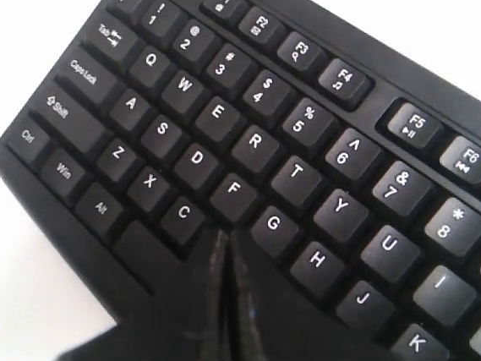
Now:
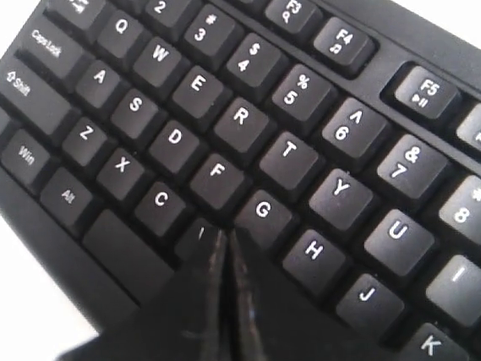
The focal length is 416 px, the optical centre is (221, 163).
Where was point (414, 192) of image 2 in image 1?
[404, 210]
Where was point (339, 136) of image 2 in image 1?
[340, 161]
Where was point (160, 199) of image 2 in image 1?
[183, 212]
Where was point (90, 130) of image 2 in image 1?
[121, 150]
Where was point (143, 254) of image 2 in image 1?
[167, 260]
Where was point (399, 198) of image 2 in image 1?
[391, 215]
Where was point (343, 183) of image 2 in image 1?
[343, 202]
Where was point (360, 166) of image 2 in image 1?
[358, 187]
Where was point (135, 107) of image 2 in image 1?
[162, 131]
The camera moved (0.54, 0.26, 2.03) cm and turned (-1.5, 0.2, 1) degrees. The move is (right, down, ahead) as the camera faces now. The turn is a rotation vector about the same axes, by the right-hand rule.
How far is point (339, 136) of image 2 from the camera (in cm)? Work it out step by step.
Same point in image 1: (340, 161)
Lens distortion: small
Without the rotation = (340, 161) rotated by (1.5, -0.2, -1) degrees = (338, 148)
Disparity in y = 148 - 136 = 12 px
Pixels from centre = 148 - 163 = -15 px
Depth = (focal length × move down - pixels from centre × move ahead) / disparity = (416 × 0.26 - (-15) × 2.03) / 12 = (108.16 - (-30.45)) / 12 = 138.61 / 12 = 11.6 cm
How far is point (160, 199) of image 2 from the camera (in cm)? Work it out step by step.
Same point in image 1: (183, 212)
Lens distortion: small
Without the rotation = (183, 212) rotated by (1.5, -0.2, -1) degrees = (182, 202)
Disparity in x = 182 - 160 = 22 px
Pixels from centre = 182 - 221 = -39 px
Depth = (focal length × move right - pixels from centre × move ahead) / disparity = (416 × 0.54 - (-39) × 2.03) / 22 = (224.64 - (-79.17)) / 22 = 303.81 / 22 = 13.8 cm
